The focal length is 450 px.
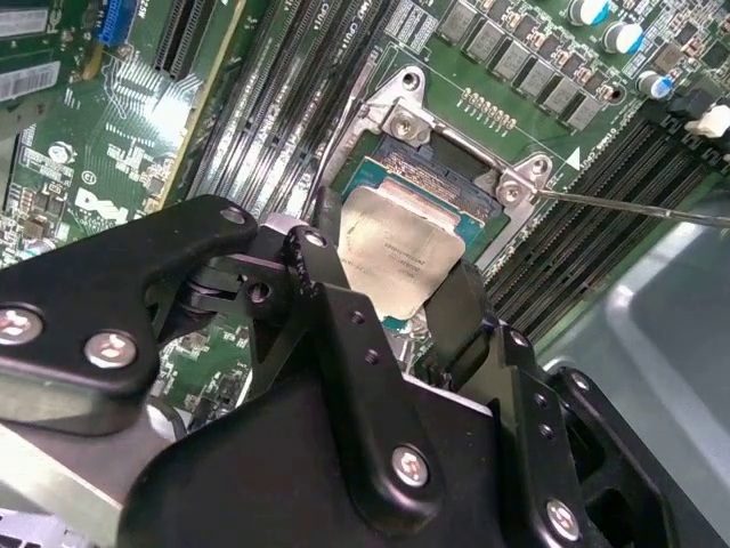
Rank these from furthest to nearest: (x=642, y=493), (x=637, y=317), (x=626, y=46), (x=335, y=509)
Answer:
1. (x=637, y=317)
2. (x=626, y=46)
3. (x=642, y=493)
4. (x=335, y=509)

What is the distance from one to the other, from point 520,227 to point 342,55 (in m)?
0.092

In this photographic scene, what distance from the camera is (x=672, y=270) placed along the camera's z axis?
177 mm

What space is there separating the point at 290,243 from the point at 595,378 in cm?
13.9

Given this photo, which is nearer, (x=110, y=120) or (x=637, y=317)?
(x=110, y=120)

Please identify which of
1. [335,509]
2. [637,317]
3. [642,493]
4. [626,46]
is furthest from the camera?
[637,317]

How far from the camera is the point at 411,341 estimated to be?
0.207 m

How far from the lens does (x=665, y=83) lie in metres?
0.142

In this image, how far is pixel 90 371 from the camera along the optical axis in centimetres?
5.8

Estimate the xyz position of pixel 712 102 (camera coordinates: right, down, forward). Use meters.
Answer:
(0.107, -0.051, 0.136)

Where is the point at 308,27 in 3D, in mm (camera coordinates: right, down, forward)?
(-17, -75, 139)

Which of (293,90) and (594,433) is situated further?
(293,90)

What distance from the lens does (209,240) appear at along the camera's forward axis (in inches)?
3.80

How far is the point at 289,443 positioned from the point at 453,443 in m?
0.031

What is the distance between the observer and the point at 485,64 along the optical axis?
145 mm

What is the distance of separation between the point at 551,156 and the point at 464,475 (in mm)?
126

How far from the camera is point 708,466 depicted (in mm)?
133

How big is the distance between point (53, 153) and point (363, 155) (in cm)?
11.1

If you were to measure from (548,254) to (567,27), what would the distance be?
0.268 ft

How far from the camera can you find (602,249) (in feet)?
0.594

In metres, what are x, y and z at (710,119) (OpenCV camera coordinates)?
(0.108, -0.047, 0.139)

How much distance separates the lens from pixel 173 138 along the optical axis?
0.159 meters

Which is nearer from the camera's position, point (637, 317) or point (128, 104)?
point (128, 104)
